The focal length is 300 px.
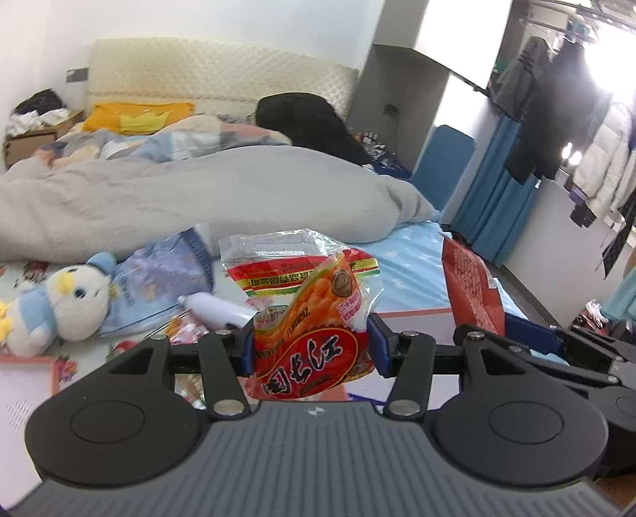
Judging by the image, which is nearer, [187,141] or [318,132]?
[187,141]

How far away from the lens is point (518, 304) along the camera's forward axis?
1.95 metres

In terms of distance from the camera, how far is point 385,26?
5.168 feet

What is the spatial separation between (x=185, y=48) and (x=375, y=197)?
1.50 meters

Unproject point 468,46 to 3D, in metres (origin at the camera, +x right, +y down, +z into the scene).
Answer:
(1.013, -1.364, 1.455)

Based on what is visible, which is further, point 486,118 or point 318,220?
point 486,118

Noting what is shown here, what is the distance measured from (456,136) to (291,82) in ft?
3.69

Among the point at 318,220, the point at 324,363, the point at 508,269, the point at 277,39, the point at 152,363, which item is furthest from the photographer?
the point at 508,269

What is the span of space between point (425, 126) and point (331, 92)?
0.70 metres

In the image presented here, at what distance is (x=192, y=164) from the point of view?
845 mm

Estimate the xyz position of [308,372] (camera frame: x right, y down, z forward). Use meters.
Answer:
(-0.004, 0.053, 0.122)

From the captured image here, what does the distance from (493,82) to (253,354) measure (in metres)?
2.48

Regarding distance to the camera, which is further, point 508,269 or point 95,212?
point 508,269

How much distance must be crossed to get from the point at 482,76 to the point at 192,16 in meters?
2.01

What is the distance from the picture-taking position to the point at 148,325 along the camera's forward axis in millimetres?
449

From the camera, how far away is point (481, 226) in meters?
2.28

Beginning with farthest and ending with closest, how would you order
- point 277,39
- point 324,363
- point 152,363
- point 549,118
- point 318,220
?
point 277,39 → point 549,118 → point 318,220 → point 324,363 → point 152,363

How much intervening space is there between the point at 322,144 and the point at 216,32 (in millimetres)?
1169

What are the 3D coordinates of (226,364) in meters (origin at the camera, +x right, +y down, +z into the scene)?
(-0.026, 0.033, 0.079)

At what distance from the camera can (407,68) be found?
73.38 inches

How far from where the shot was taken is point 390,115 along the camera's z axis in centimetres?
209.9

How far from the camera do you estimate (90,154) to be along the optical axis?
80.5 centimetres

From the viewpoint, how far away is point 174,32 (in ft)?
4.34
